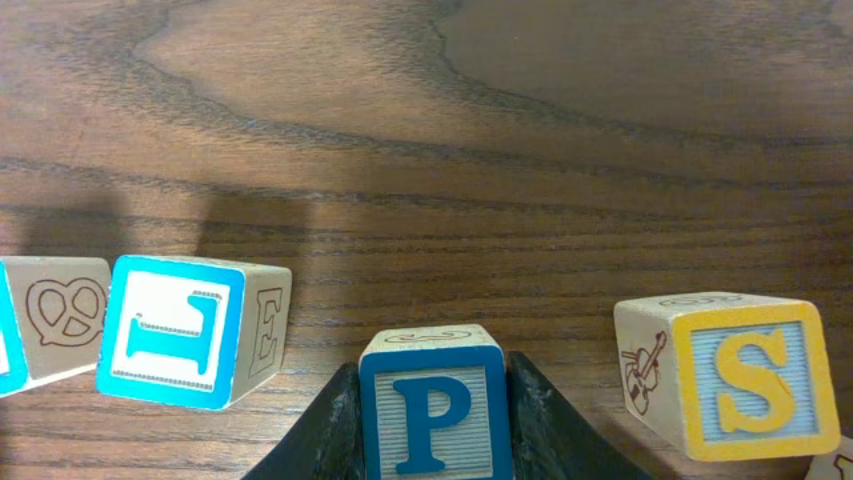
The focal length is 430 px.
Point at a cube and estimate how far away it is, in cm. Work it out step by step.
Position in the image: (431, 367)
Endpoints: (363, 410), (505, 399)
Span in pixels = sqrt((505 - 363)**2 + (410 - 399)**2) = 142 px
Real span ~ 2.8 cm
Distance from the camera = focal length * real span / span in pixels = 430 * 2.8 / 142 = 8.5 cm
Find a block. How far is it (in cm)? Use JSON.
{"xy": [724, 364], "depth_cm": 8.7}
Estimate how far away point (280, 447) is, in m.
0.063
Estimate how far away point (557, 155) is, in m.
0.122
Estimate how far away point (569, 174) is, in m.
0.121
